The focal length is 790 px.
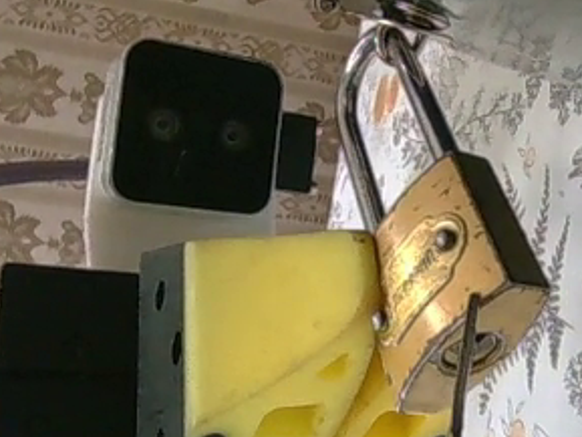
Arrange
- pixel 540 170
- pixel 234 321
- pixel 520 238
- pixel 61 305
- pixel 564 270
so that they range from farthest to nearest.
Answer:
pixel 540 170, pixel 564 270, pixel 61 305, pixel 234 321, pixel 520 238

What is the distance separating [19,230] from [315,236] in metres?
0.71

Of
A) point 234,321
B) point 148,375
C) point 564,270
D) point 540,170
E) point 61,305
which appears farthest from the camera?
point 540,170

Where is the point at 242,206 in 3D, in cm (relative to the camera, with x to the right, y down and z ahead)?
(-1.2, -0.3, 20.9)

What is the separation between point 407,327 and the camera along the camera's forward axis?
0.11m

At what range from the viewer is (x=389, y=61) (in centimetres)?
14.1

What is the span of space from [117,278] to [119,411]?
0.03m

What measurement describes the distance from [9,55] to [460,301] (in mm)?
743

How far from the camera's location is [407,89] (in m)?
0.13

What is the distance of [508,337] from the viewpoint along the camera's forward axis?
0.343 feet

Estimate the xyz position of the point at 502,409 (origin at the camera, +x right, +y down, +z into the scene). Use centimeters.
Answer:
(7.7, 7.0, 27.9)

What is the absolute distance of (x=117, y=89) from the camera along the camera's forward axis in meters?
0.20

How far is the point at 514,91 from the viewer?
30.9cm

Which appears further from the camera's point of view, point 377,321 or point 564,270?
point 564,270

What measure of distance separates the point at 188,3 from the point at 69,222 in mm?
238

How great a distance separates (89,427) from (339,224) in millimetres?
511

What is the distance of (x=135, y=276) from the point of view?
0.605 feet

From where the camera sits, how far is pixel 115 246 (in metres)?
0.21

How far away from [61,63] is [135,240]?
612 mm

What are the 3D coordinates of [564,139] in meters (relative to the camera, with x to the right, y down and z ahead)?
(0.093, -0.027, 0.257)

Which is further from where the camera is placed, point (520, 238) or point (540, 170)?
point (540, 170)

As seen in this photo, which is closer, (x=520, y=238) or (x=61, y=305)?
(x=520, y=238)

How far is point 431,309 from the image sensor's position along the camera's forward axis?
105 mm
